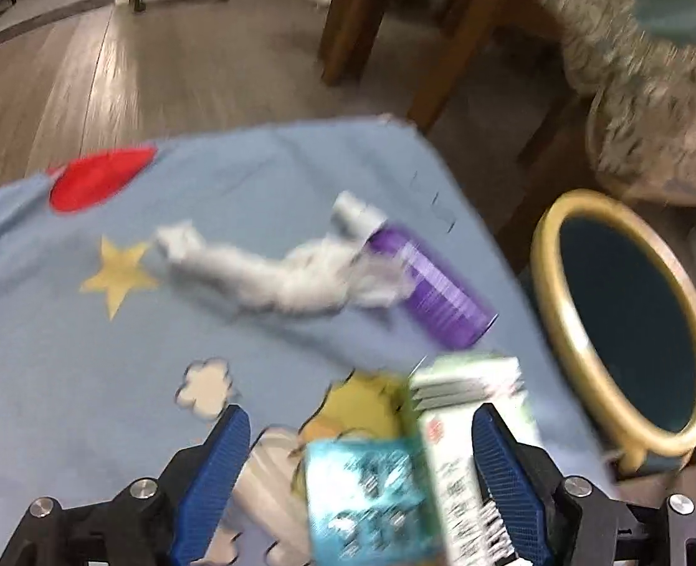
the spot at pixel (261, 311) depth (from camera):
209 mm.
which nearer the spot at pixel (431, 424) or the spot at pixel (193, 259):
The spot at pixel (431, 424).
the spot at pixel (427, 363) observed depth:
215 mm.
the spot at pixel (449, 331) z-depth:
216 mm.
lens-to-spot at pixel (552, 257) distance:
254 mm.
the spot at pixel (70, 154) observed depth:
541 mm.
distance the spot at pixel (427, 363) to the spot at pixel (449, 331):
22 mm.
